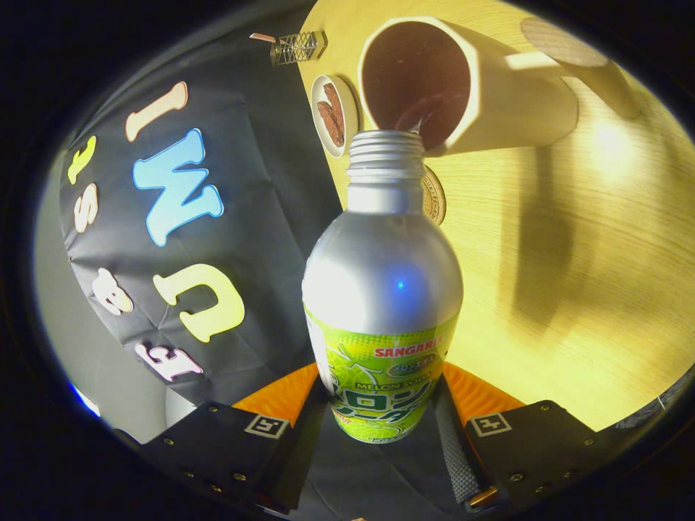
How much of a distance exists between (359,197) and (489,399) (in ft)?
0.389

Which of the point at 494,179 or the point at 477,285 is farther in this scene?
the point at 477,285

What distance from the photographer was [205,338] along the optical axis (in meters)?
0.730

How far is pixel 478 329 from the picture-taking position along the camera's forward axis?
0.288 meters

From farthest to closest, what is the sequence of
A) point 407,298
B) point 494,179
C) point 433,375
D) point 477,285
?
point 477,285, point 494,179, point 433,375, point 407,298

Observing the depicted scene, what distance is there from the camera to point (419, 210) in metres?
0.082

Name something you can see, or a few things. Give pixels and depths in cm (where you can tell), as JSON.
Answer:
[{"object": "small white dish", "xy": [333, 113], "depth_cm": 35.5}, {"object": "round coaster", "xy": [436, 197], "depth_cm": 25.3}, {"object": "little wire holder", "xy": [297, 47]}, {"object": "cream cup", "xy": [525, 100]}, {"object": "silver bottle", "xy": [382, 289], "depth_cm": 7.1}, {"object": "pale wood-grain table", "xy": [598, 276]}]

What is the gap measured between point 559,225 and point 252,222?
70.4 cm

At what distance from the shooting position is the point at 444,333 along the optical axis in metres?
0.081

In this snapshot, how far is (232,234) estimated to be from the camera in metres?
0.658

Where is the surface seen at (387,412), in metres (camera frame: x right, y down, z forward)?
(0.017, 0.088, 0.096)

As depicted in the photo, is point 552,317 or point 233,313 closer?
point 552,317

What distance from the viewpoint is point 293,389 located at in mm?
106

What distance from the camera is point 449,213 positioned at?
248 mm

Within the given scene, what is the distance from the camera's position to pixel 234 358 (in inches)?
30.77

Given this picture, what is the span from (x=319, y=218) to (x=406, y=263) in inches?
25.65

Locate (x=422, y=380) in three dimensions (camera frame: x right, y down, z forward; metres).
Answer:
(0.031, 0.061, 0.089)

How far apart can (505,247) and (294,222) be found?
1.957 ft
